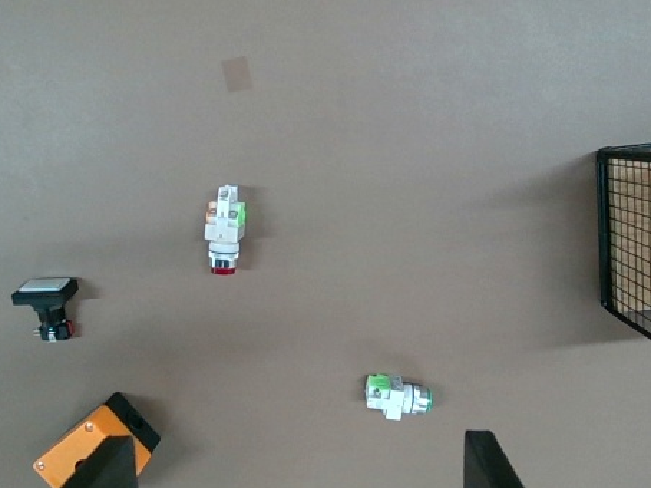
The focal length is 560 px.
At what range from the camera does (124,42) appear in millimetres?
516

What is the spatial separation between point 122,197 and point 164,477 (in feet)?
0.991

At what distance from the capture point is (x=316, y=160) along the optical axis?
53.0cm

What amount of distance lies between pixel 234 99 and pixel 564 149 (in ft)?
1.034

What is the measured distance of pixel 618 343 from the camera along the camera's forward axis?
55.2 cm

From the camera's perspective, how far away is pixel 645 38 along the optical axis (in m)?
0.496

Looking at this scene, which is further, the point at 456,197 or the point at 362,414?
the point at 362,414

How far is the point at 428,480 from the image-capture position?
59.0cm

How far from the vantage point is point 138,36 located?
515mm

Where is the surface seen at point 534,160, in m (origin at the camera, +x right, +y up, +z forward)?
(0.198, 0.080, 0.521)

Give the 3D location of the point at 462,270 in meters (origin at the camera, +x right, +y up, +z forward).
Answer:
(0.135, -0.026, 0.545)

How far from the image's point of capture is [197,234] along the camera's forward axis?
21.61 inches

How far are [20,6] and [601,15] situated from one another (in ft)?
1.753

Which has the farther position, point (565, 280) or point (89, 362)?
point (89, 362)

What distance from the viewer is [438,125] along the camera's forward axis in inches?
20.43

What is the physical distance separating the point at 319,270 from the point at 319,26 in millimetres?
230

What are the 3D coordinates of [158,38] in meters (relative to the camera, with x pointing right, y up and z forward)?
(-0.155, 0.191, 0.514)

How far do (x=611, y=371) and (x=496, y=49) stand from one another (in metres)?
0.340

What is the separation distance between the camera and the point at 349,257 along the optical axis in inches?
21.52

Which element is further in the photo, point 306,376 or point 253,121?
point 306,376

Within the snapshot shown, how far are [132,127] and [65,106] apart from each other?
2.63 inches
